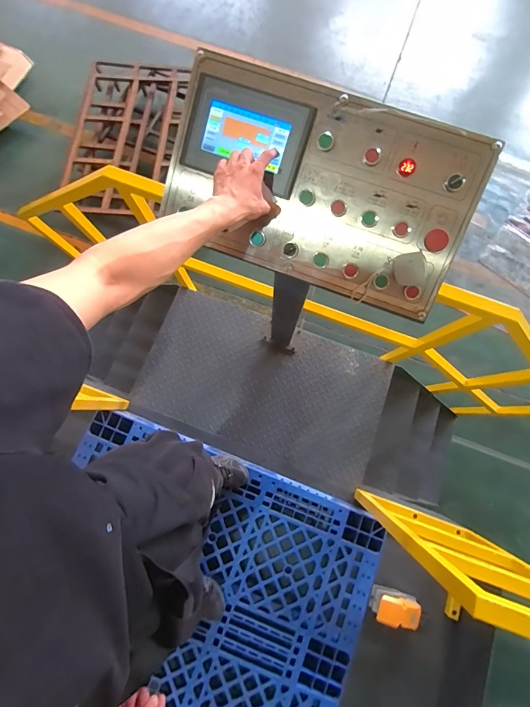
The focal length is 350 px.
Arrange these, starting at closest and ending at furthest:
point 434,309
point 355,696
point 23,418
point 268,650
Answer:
point 23,418 < point 268,650 < point 355,696 < point 434,309

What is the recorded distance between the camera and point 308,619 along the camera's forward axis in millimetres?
1496

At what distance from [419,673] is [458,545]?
767mm

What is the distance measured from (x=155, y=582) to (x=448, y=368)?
170.1 centimetres

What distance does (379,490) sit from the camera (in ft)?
6.457

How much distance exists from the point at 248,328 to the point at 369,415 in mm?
747

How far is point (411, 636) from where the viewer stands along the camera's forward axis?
5.443 ft

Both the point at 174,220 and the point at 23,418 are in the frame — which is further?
the point at 174,220

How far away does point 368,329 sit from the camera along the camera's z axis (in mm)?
1476

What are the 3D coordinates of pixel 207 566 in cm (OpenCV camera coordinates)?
(-22.6, 84.5, 151.4)

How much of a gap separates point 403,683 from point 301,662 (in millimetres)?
528

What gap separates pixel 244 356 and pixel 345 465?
717 millimetres

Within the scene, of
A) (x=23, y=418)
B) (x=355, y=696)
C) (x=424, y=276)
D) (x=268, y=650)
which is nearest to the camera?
(x=23, y=418)

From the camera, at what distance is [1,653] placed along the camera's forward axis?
0.749 feet

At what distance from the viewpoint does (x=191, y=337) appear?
1.827m

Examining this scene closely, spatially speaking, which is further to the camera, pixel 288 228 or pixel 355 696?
pixel 355 696

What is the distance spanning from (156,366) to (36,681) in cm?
164.3

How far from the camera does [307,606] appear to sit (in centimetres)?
150.3

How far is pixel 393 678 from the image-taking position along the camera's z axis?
1.649 m

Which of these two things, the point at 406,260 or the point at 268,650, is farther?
the point at 268,650

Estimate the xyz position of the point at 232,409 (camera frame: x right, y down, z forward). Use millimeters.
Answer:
(-155, 264, 1772)

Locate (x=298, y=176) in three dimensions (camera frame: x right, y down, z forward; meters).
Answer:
(0.064, -0.341, 0.643)

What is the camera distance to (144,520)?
460mm
